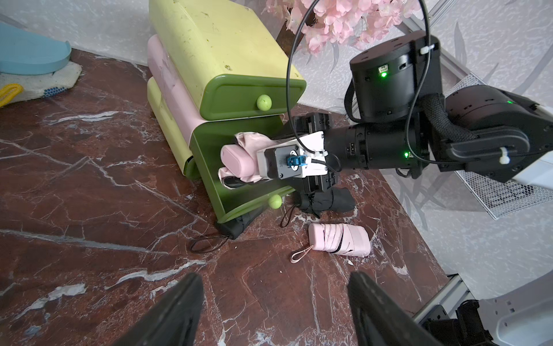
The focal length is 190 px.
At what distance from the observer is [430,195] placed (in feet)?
2.366

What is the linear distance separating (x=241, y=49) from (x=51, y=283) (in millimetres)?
372

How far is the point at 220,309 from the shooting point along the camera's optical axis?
0.970 feet

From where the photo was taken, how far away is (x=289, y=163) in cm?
21.2

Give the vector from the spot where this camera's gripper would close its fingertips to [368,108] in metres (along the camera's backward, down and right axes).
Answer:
(-0.102, -0.111, 0.094)

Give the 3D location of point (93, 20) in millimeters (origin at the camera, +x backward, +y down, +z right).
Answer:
(-427, -314, -403)

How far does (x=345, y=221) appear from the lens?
21.24 inches

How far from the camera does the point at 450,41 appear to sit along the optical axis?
2.180 feet

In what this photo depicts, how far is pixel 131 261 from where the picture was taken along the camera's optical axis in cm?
27.6

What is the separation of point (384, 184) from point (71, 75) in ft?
3.077

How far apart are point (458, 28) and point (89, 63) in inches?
42.21

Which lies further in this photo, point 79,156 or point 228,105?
point 79,156

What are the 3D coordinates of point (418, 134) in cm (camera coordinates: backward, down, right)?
(-19.7, -3.6, 14.6)

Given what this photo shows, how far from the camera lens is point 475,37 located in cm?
61.7

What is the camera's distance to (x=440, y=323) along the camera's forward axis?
1.434 feet

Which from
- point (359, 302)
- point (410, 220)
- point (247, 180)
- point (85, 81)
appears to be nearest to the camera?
point (359, 302)

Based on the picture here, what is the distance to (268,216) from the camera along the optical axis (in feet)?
1.401

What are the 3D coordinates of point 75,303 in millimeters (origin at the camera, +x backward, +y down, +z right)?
(-232, 148, -240)

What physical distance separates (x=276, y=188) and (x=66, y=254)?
0.289 m

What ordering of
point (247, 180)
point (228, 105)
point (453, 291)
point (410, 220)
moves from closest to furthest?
point (247, 180) → point (228, 105) → point (453, 291) → point (410, 220)

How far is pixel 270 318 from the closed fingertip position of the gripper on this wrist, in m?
0.288

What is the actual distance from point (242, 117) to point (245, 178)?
0.119m

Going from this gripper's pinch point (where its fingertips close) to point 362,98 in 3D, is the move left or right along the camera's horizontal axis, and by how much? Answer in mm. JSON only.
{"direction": "right", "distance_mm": 88}

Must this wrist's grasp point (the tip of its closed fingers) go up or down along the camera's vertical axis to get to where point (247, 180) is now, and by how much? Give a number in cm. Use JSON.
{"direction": "up", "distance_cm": 4.0}

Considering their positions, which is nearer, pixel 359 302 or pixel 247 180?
pixel 359 302

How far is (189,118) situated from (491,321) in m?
0.620

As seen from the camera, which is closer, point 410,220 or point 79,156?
point 79,156
